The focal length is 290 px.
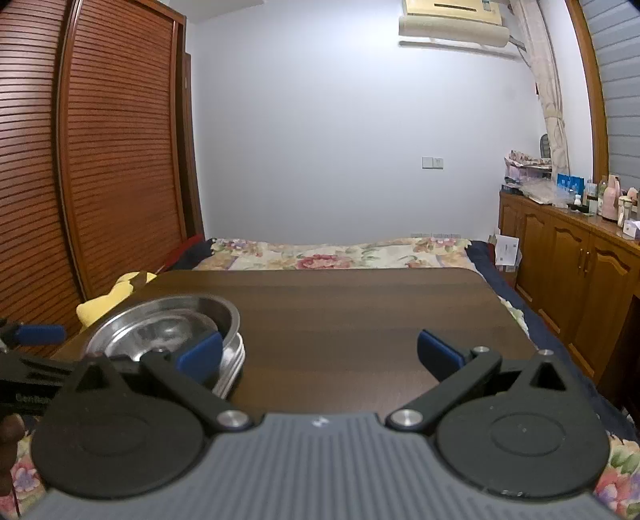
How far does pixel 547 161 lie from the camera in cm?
156.2

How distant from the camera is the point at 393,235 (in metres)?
2.27

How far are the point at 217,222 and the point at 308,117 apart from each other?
46.24 inches

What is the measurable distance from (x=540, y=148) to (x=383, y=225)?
151.3 centimetres

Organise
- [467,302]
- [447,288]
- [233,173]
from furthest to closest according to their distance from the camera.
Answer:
[233,173] → [447,288] → [467,302]

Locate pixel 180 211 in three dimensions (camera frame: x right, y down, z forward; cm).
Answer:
(-72.2, -26.8, 136.4)

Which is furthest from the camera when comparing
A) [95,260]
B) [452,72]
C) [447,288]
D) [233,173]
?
[233,173]

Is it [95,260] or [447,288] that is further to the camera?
[95,260]

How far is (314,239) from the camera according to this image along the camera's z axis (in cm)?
237.5

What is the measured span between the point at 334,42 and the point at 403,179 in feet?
4.00

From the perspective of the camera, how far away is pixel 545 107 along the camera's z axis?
1.42 meters

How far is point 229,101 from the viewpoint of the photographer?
2.07 m

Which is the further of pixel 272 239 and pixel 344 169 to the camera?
pixel 272 239

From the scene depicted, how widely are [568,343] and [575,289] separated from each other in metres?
0.28

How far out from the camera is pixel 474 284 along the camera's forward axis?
0.46 metres

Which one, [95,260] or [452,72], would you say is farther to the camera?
[452,72]

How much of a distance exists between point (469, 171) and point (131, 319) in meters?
2.31

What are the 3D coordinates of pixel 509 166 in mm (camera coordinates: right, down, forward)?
(1415, -746, 1840)

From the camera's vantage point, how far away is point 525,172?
1674mm

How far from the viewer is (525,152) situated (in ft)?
6.03

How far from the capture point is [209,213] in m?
2.44

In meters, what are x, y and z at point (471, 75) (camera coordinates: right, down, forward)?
(1.138, -1.454, 1.727)

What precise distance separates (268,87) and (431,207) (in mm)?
1584
